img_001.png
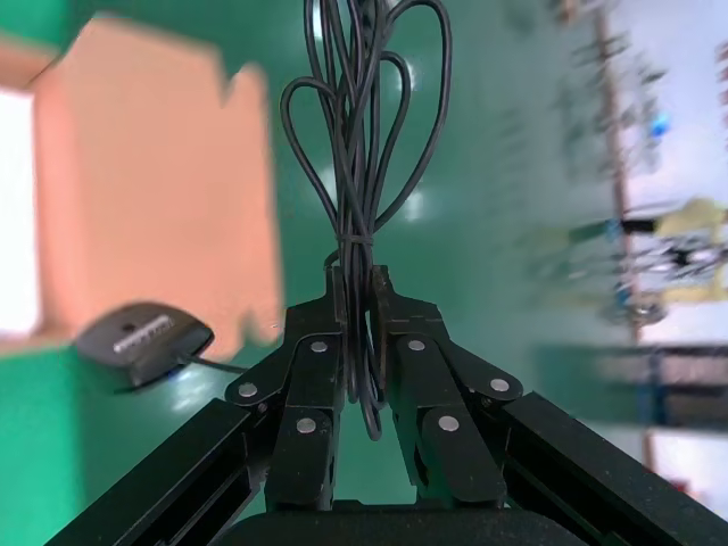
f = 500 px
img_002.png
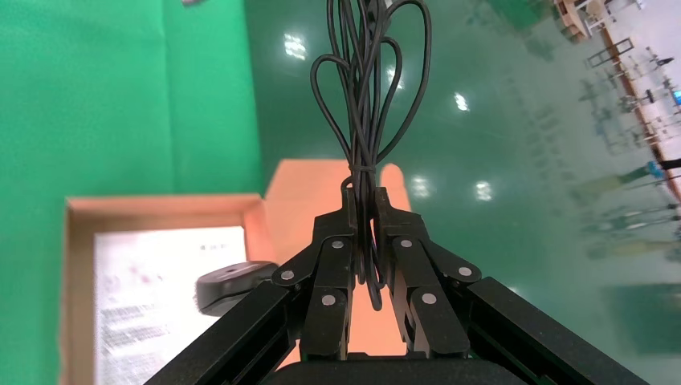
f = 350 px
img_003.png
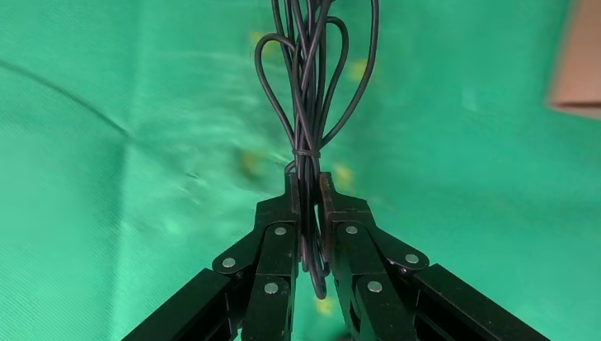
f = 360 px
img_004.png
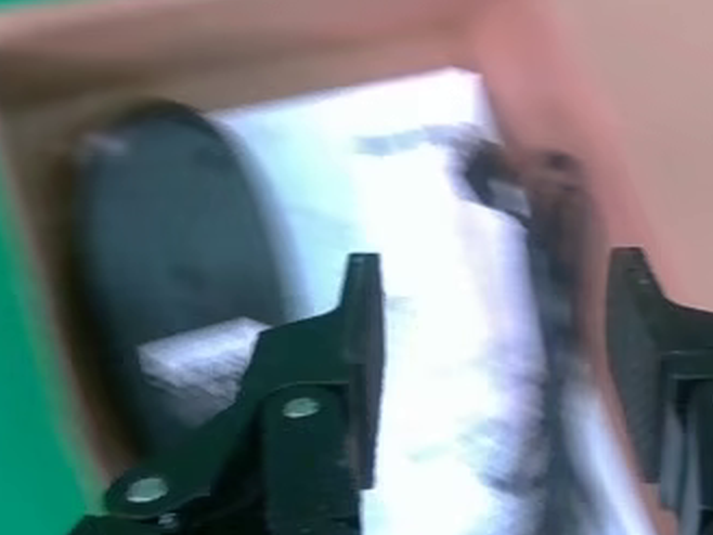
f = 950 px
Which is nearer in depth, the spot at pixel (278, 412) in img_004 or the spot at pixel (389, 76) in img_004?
the spot at pixel (278, 412) in img_004

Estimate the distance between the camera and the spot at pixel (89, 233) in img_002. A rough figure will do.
roughly 328 mm

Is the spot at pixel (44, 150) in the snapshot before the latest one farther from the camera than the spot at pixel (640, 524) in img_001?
yes

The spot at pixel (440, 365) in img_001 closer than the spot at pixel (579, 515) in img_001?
no

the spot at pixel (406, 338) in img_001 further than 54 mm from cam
yes

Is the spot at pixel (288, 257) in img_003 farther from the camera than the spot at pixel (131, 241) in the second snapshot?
no

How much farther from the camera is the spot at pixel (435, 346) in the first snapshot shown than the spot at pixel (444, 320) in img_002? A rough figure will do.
35 mm

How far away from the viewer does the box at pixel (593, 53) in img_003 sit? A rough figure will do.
roughly 216 mm

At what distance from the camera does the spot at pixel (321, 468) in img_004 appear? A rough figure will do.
roughly 109 mm

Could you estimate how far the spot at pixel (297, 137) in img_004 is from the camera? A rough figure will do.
roughly 315 mm

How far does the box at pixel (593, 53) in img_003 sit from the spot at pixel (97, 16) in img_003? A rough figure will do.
roughly 265 mm

